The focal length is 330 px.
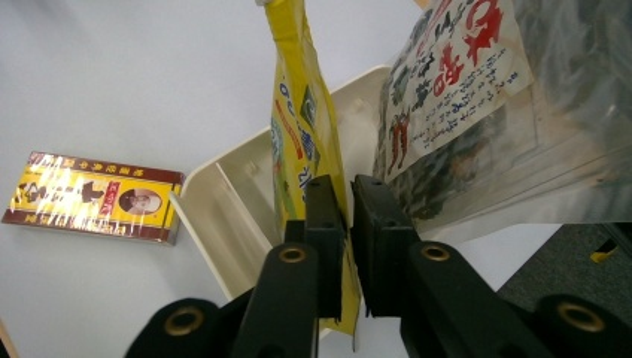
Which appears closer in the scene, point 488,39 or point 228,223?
point 488,39

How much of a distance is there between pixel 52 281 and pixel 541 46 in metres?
0.35

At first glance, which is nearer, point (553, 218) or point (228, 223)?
point (553, 218)

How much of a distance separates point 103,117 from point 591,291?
1335mm

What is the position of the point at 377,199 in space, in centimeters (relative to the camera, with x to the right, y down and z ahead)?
(1.8, 0.6, 9.1)

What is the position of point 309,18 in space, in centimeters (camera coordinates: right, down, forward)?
(-0.7, -18.5, 37.3)

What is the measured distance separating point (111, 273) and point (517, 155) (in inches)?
11.57

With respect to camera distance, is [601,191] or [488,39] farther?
[488,39]

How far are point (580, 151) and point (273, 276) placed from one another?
0.326ft

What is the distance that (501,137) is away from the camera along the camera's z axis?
12.9 centimetres

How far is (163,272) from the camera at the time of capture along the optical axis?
26.8 cm

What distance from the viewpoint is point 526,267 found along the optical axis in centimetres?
100.4

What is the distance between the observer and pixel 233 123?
31.9 cm

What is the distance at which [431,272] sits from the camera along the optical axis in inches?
2.50

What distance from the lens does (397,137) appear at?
219 mm

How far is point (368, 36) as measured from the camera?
37.6 centimetres

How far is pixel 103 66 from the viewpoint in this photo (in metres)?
0.32
